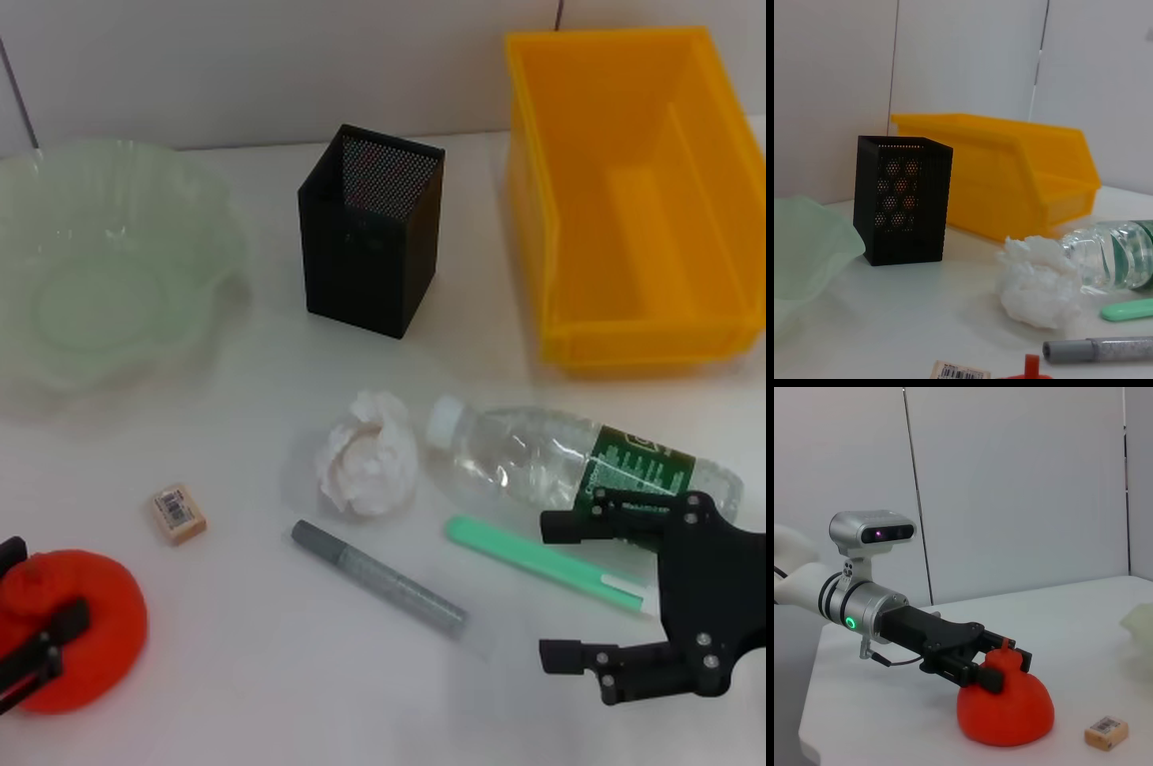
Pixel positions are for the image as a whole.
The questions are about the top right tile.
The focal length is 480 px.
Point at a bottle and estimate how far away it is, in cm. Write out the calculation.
Location: (1113, 253)
Edges: (1105, 221), (1107, 293)
Apparent size = √((1107 − 1105)² + (293 − 221)²) = 72 px
Physical size ≈ 6.0 cm
Depth = focal length × physical size / apparent size = 480 × 6.0 / 72 = 40.0 cm
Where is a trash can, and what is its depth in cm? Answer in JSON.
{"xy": [1002, 180], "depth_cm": 48.8}
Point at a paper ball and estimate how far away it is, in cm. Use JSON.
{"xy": [1039, 284], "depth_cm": 33.0}
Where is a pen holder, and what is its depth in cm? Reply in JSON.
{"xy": [902, 202], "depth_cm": 42.1}
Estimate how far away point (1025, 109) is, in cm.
92.1
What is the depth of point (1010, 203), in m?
0.487
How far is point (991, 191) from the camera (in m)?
0.501
